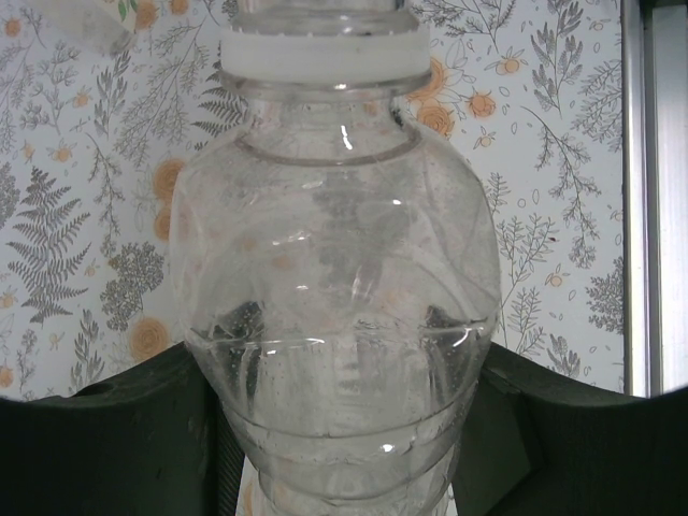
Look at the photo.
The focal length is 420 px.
Operator: How far from the camera would you say the spot at pixel (74, 310) is in m?
Robot: 0.396
Operator: the spot at pixel (663, 191) further from lens than the spot at pixel (149, 54)
Robot: No
Operator: What is the distance between the camera and the spot at pixel (406, 112) in m?
Robot: 0.345
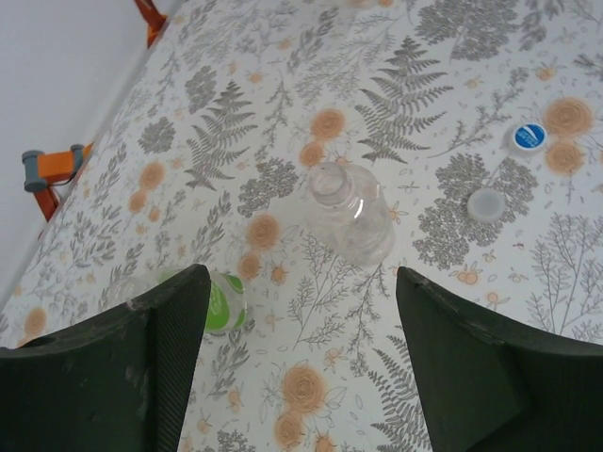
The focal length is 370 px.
Operator: How far from the camera would you say the spot at pixel (439, 20) is in m?
Robot: 0.418
Operator: the spot at pixel (345, 285) further from lens than the spot at pixel (101, 399)
Robot: Yes
Operator: What is the distance between the camera and the spot at pixel (265, 38) in m?
Robot: 0.499
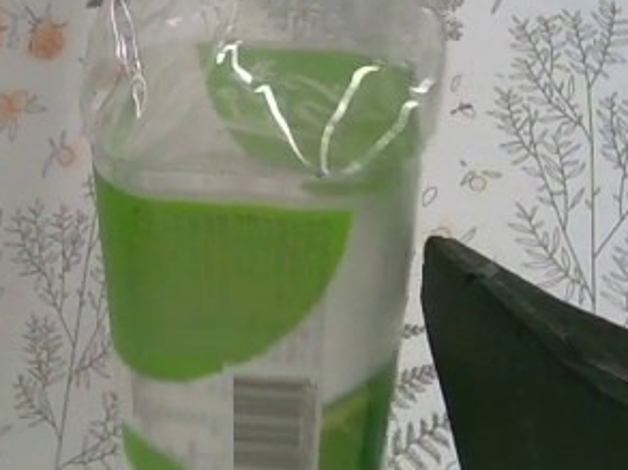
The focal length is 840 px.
Operator: How far from the camera would you say the spot at pixel (174, 168) is in m?
Robot: 0.121
Operator: the spot at pixel (466, 307) further from lens than the spot at pixel (566, 54)
Robot: No
Operator: What is the distance between the camera and the spot at pixel (440, 436) in m?
Robot: 0.346
